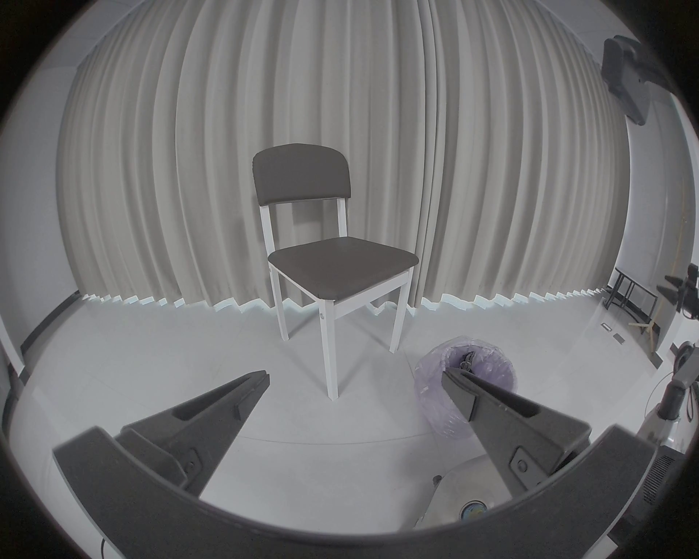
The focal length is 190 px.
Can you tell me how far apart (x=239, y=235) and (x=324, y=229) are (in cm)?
45.0

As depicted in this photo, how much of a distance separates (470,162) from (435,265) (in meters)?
0.585

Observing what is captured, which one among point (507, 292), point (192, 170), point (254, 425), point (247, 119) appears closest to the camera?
point (254, 425)

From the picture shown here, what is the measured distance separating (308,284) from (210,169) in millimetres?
831

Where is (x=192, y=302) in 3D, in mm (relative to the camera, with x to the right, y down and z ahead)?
(-1035, 146, 1018)

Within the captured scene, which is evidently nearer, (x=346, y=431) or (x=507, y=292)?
(x=346, y=431)

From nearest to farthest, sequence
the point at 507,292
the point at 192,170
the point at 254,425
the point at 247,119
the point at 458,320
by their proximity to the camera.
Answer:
the point at 254,425 < the point at 247,119 < the point at 192,170 < the point at 458,320 < the point at 507,292

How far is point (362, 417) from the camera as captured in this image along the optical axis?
53.2 cm

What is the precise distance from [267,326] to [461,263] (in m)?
1.164

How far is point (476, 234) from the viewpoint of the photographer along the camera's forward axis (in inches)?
36.49

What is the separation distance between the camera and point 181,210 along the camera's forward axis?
750mm

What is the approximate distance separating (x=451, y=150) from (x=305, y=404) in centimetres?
125.2

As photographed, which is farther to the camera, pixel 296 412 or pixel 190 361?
pixel 190 361

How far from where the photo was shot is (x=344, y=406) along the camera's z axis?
568mm

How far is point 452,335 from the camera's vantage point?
0.877 m

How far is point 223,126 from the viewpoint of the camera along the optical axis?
61.8 centimetres

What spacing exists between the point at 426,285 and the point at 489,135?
3.052 feet

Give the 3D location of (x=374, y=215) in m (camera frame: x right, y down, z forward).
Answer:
(0.124, -0.316, 0.885)

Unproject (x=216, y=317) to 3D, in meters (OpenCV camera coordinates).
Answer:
(-0.769, 0.212, 0.942)

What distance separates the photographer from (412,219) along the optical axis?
0.834m

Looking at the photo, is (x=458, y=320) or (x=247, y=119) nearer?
(x=247, y=119)

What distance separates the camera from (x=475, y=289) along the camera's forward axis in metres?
1.030

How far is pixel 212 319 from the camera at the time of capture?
92.5cm
